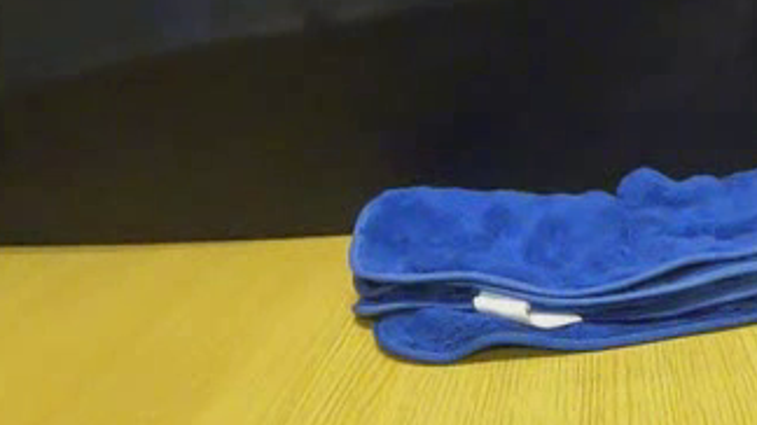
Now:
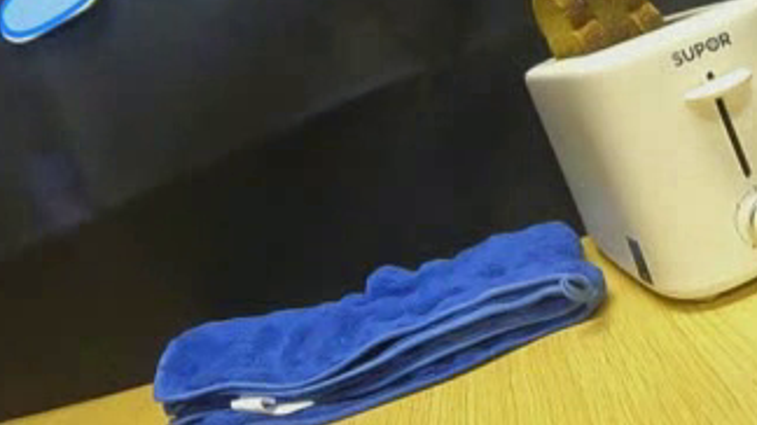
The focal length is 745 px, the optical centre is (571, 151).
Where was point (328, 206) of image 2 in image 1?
[595, 87]
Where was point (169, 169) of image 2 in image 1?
[421, 0]
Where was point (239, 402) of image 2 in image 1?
[483, 301]
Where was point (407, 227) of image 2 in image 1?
[664, 131]
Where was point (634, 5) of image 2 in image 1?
out of view
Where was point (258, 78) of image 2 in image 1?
out of view
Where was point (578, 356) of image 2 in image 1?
out of view
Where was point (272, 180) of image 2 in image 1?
[542, 43]
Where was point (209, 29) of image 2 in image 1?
out of view
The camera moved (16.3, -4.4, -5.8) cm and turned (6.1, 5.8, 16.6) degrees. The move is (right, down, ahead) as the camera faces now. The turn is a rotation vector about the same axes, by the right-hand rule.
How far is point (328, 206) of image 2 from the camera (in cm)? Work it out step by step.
Match in image 1: (595, 87)
Lens distortion: too large to triangulate
Estimated depth ~ 61.3 cm
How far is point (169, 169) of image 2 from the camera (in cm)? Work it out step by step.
Match in image 1: (421, 0)
Lens distortion: too large to triangulate
Estimated depth ~ 58.4 cm
